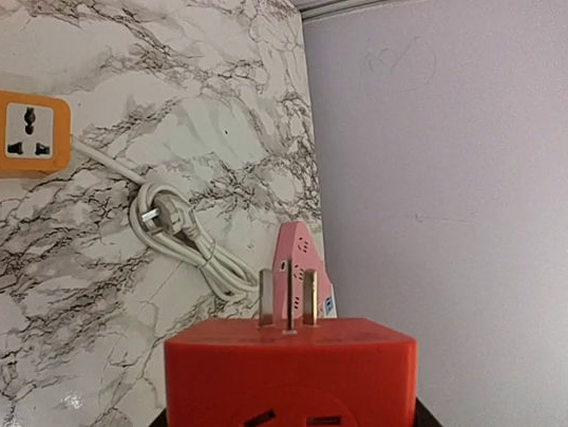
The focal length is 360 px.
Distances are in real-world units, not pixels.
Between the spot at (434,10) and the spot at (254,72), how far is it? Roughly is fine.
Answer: 396 millimetres
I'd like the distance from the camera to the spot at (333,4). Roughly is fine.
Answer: 646 millimetres
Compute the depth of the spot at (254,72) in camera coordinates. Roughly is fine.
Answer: 486 millimetres
